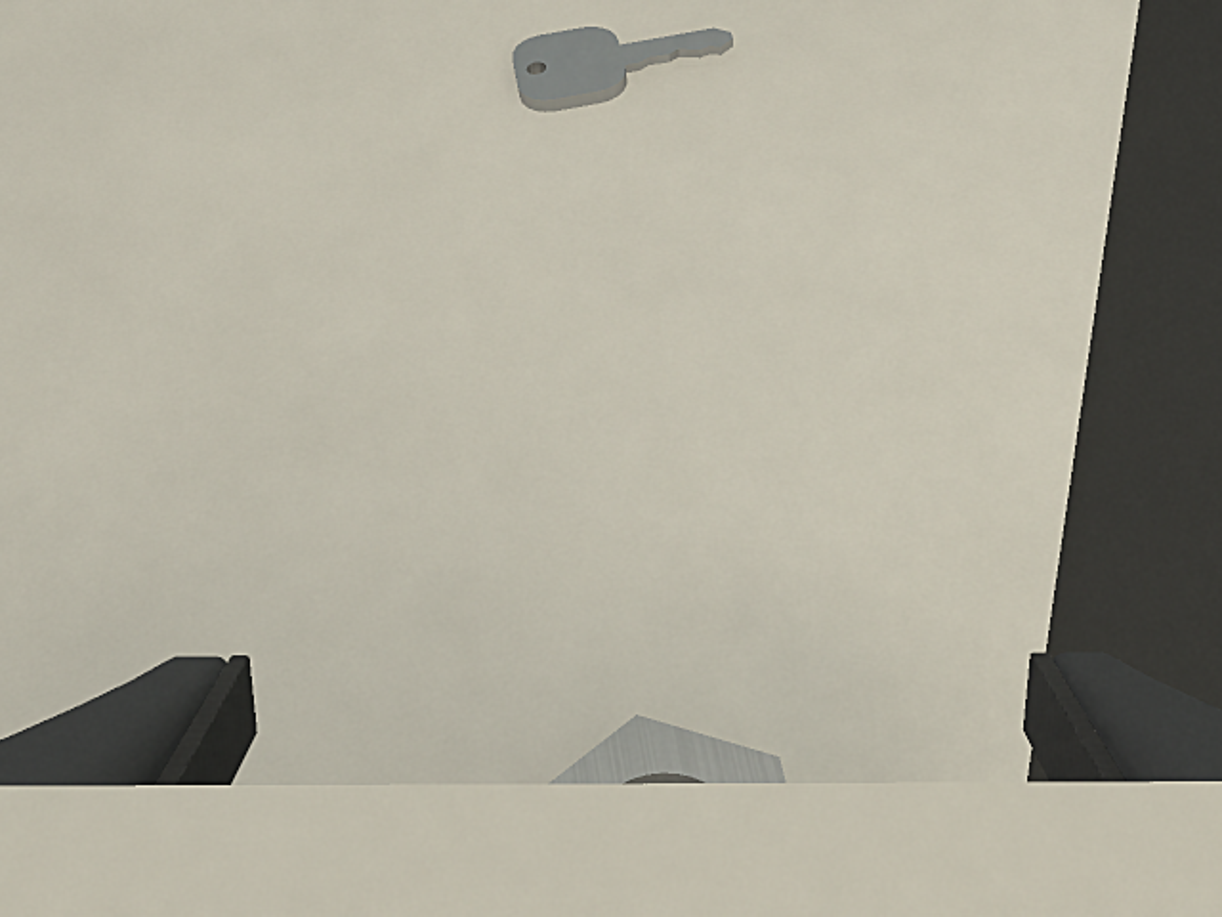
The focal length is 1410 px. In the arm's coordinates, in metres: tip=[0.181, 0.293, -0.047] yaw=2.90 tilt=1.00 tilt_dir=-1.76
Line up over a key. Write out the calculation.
Key: at (596, 63)
Where the gripper would land, going straight down: (671, 872)
Error right in the image ~ -0.011 m
Error up in the image ~ 0.166 m
Image right, in the arm's axes = (cos(yaw), sin(yaw)) = (cos(2.90), sin(2.90)) = (-0.971, 0.239)
Image up, in the arm's axes = (-sin(yaw), cos(yaw)) = (-0.239, -0.971)
Move = error right * image right + error up * image up = -0.011 * (-0.971, 0.239) + 0.166 * (-0.239, -0.971) = (-0.029, -0.164) m
Goal = tip + move = (0.181, 0.293) + (-0.029, -0.164) = (0.152, 0.129) m
Distance to move = sqrt((-0.029)**2 + (-0.164)**2) = 0.167 m
Lined up to begin with (within 0.02 m)? 0.167 >= 0.02, so no
